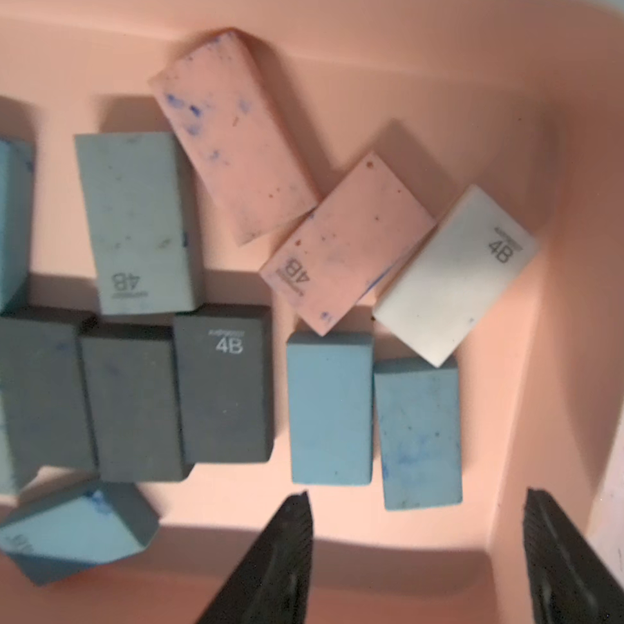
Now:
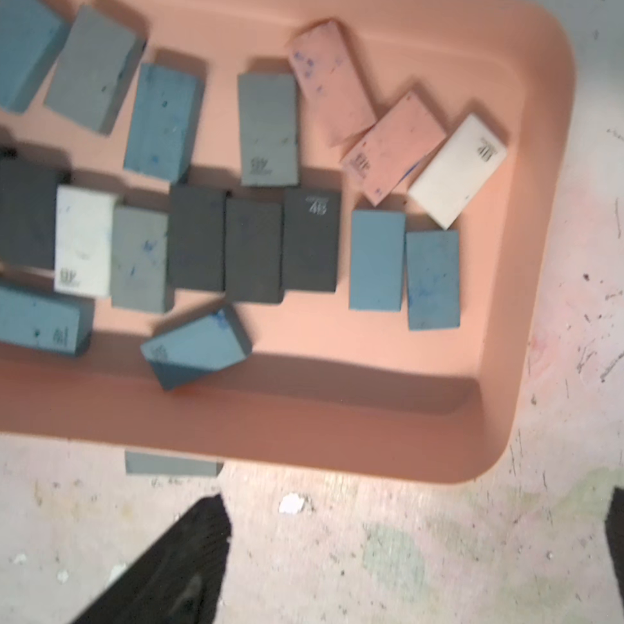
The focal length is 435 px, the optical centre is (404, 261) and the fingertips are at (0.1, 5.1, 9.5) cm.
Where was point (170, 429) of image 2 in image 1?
out of view
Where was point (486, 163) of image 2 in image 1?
[503, 267]
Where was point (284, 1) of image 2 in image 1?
[148, 2]
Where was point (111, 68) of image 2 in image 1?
out of view
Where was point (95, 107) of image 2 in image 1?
out of view
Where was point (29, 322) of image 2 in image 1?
out of view
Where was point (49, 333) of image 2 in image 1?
out of view
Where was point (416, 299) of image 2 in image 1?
[394, 469]
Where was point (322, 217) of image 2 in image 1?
[239, 358]
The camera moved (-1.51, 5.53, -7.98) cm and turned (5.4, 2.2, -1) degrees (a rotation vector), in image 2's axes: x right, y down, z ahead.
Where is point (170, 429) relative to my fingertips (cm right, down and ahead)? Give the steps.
Match in image 1: out of view, so can't triangulate
Depth by eye ~ 19.4 cm
Right of the camera ~ -10.5 cm
Down from the camera ~ 7.0 cm
From the fingertips = (right, down, depth) - fingertips = (-10.5, 7.0, 19.4) - (0.1, 5.1, 9.5) = (-10.6, 1.9, 9.9) cm
Is that point where the fingertips would close? no
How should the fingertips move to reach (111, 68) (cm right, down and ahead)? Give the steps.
Match in image 1: out of view, so can't triangulate
Depth by eye ~ 18.8 cm
Right of the camera ~ -12.7 cm
Down from the camera ~ -7.8 cm
From the fingertips = (right, down, depth) - fingertips = (-12.7, -7.8, 18.8) - (0.1, 5.1, 9.5) = (-12.8, -12.9, 9.3) cm
Is that point where the fingertips would close? no
